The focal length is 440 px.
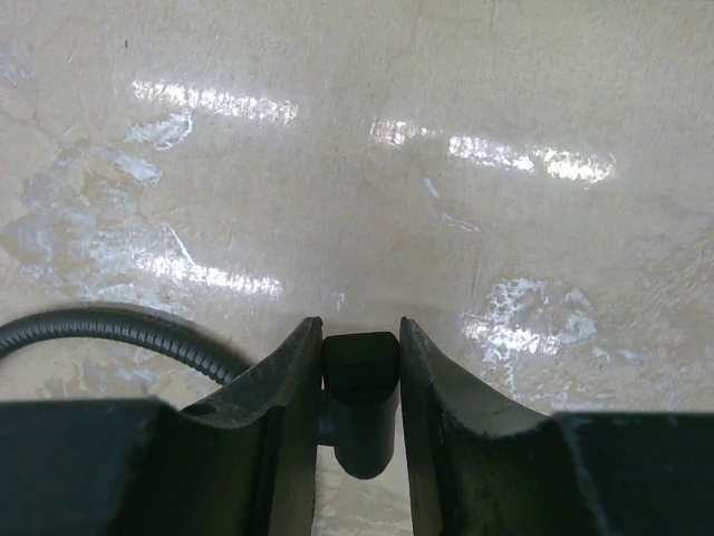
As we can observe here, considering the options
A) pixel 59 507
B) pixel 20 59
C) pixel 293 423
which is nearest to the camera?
pixel 59 507

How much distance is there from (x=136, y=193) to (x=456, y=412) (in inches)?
7.13

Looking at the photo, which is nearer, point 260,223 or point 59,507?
point 59,507

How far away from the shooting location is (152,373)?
0.22 m

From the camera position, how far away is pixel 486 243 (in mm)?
185

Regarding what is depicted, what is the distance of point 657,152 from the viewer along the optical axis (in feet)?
0.56

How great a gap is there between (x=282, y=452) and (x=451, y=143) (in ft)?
0.47

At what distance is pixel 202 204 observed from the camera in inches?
7.61

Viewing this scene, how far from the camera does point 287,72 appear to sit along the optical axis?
177 millimetres

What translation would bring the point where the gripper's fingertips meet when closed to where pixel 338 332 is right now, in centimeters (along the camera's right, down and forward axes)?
(-1.1, 0.8, 5.2)

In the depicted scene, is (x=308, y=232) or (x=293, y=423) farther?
(x=308, y=232)

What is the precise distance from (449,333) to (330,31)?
0.440 ft

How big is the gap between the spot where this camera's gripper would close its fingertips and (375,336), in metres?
0.01

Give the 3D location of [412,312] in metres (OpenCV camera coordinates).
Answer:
(0.021, 0.016, 0.195)

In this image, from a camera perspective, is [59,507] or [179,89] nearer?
[59,507]

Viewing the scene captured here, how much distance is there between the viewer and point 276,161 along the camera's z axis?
18.6 centimetres

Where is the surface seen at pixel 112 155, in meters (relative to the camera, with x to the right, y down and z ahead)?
(-0.112, -0.053, 0.192)

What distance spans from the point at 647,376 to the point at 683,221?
0.224 ft

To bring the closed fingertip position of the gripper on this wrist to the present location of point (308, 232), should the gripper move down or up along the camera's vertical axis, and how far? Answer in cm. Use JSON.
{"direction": "up", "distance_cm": 3.6}

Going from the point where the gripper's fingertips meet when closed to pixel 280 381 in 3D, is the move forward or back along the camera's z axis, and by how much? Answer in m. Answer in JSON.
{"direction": "back", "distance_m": 0.059}

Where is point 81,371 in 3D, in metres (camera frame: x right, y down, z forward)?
(-0.144, 0.049, 0.220)

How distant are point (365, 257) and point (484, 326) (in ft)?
0.20

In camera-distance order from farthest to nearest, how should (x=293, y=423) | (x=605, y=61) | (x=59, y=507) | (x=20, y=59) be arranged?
1. (x=20, y=59)
2. (x=605, y=61)
3. (x=293, y=423)
4. (x=59, y=507)

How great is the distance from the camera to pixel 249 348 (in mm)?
208

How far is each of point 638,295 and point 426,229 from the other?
93 mm

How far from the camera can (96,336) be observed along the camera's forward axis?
0.20 metres

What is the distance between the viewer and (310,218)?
0.623ft
